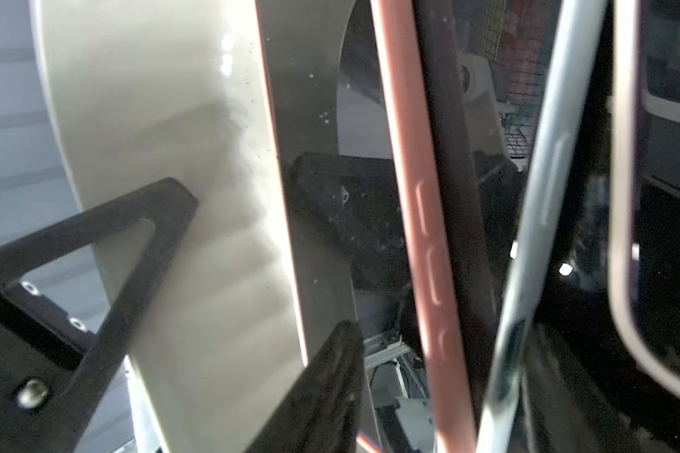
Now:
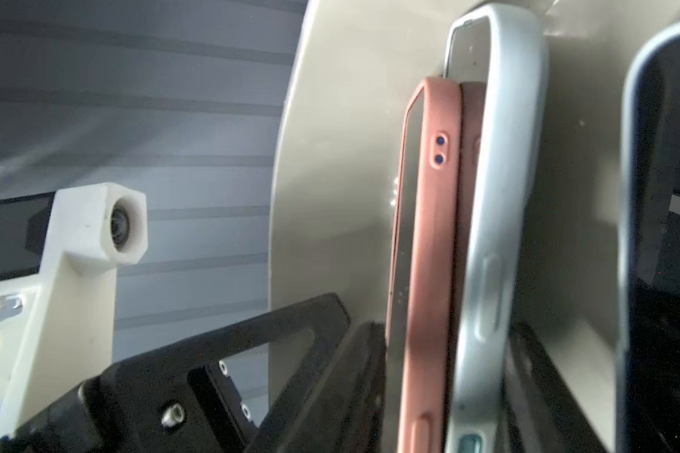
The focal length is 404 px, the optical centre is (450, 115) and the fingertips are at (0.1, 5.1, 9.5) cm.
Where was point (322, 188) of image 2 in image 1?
[121, 63]
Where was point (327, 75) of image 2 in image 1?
out of view
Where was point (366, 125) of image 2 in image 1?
out of view
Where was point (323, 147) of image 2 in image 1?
[109, 8]
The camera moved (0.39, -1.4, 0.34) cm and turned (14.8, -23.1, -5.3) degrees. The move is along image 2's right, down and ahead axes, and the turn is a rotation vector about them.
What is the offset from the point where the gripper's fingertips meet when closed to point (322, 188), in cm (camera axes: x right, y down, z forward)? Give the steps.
Same point in image 1: (121, 63)
Lens distortion: small, but non-square pixels can throw off triangulation
Depth ≈ 18.4 cm
Right of the camera ≈ -5.9 cm
Down from the camera ≈ 3.1 cm
From the fingertips = (right, down, depth) − fingertips = (-5.9, 3.1, 18.4) − (0.1, 5.1, 9.5) = (-6.0, -2.0, 8.9) cm
Between the fingers? no
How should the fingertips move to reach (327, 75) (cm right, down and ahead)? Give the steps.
Same point in image 1: out of view, so can't triangulate
Depth ≈ 15.1 cm
Right of the camera = (x − centre x) × depth / focal length = (327 − 450) × 15.1 / 404 = -4.6 cm
Down from the camera = (y − centre y) × depth / focal length = (75 − 115) × 15.1 / 404 = -1.5 cm
From the fingertips = (right, down, depth) − fingertips = (-4.6, -1.5, 15.1) − (0.1, 5.1, 9.5) = (-4.7, -6.6, 5.6) cm
Between the fingers? no
